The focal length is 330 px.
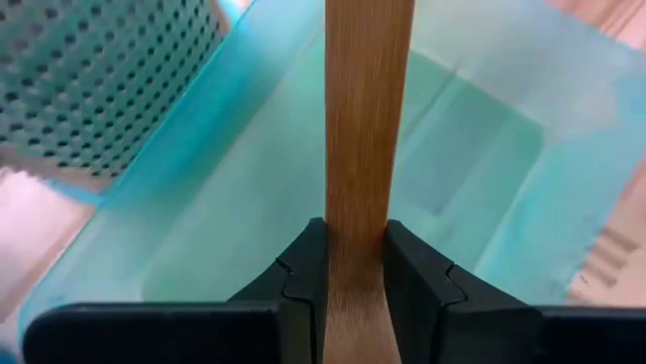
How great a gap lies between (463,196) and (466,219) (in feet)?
0.05

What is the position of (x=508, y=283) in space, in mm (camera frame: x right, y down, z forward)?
(112, 60, 198)

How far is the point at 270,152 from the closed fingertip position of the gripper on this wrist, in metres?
0.12

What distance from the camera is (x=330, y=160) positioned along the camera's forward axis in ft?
0.30

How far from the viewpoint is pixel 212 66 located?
0.18 meters

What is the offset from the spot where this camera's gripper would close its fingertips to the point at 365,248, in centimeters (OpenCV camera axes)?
(0.2, 0.0, -0.9)

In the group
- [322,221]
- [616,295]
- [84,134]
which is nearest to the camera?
[322,221]

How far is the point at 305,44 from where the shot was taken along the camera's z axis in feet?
0.73

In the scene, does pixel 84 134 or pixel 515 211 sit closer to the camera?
pixel 84 134

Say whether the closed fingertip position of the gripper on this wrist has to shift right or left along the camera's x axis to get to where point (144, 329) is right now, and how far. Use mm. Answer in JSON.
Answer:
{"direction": "left", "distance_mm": 30}

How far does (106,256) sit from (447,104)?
0.792 ft

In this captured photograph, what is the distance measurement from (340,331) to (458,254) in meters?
0.12

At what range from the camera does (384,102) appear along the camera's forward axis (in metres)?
0.09

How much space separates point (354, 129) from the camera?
0.291 ft

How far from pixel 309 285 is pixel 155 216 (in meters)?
0.18

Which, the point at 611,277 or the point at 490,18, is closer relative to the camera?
the point at 611,277

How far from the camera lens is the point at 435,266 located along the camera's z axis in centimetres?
7.3

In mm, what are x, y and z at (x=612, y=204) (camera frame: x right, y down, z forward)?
(180, 12, 203)

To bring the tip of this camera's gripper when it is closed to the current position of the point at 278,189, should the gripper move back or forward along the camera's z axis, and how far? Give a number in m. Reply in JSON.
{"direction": "forward", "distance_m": 0.101}

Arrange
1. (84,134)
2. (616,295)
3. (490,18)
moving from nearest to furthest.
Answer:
(84,134), (616,295), (490,18)

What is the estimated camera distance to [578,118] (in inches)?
8.41

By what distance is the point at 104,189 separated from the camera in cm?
18.1

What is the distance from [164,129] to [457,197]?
179mm

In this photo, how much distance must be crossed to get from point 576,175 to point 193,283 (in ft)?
0.83

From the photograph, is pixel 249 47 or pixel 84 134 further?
pixel 249 47

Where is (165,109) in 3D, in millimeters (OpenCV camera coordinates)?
(-85, -40, 172)

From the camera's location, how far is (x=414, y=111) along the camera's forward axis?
21.7 centimetres
